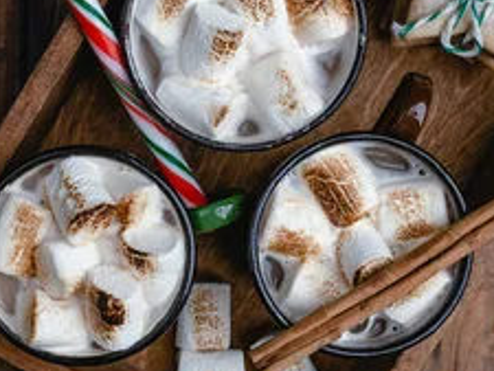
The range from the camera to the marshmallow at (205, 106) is 60.4 centimeters.
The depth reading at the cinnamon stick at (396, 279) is 59.8 centimeters.
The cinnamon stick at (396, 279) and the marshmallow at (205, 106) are 9.3 centimeters apart.
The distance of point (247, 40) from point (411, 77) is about 7.4 centimeters.
